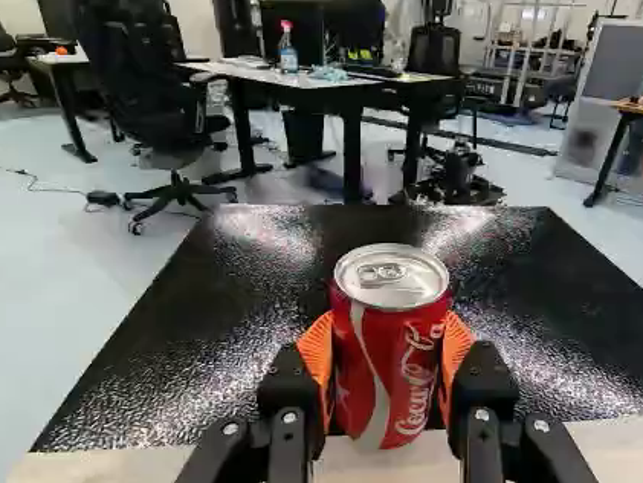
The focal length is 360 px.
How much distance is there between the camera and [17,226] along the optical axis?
234.9 centimetres

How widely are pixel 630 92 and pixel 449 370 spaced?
342.2 cm

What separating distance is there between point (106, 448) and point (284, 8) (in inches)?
88.26

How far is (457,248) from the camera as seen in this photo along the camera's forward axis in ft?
1.27

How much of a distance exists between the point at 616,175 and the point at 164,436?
360.6 centimetres

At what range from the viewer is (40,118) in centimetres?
491.5

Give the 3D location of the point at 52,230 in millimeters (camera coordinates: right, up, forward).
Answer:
(-1454, 51, 2298)

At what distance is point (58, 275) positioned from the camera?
187.4 centimetres

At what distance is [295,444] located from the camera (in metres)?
0.12

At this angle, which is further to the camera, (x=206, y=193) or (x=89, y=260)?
(x=206, y=193)

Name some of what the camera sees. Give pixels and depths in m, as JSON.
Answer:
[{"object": "red can", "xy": [394, 355], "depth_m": 0.159}]

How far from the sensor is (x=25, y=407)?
1222mm

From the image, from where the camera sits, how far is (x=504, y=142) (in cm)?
398.1

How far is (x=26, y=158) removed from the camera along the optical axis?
139.01 inches

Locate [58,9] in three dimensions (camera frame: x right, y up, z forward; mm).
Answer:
(-1611, 1435, 2663)

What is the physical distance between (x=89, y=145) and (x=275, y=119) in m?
1.97

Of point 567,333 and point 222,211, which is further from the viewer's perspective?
point 222,211

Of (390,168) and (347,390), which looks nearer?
(347,390)
